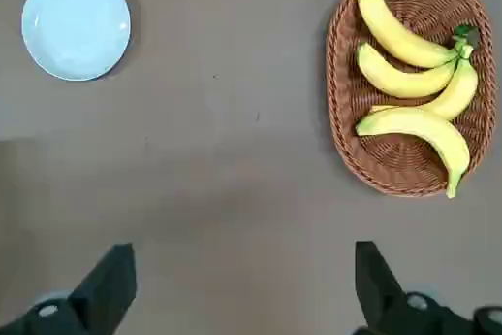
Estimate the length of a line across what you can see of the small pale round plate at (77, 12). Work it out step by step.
Real span ≈ 18.6 cm
Opposite edges: (21, 24), (129, 24)
Span in pixels = 129 - 21 = 108 px
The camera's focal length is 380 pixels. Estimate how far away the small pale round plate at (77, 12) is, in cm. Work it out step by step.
Depth = focal length × real span / span in pixels = 380 × 18.6 / 108 = 65.4 cm
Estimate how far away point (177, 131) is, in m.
0.642
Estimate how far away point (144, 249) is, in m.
0.652
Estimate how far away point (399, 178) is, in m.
0.594
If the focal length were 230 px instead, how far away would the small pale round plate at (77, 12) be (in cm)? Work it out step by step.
Depth = focal length × real span / span in pixels = 230 × 18.6 / 108 = 39.6 cm
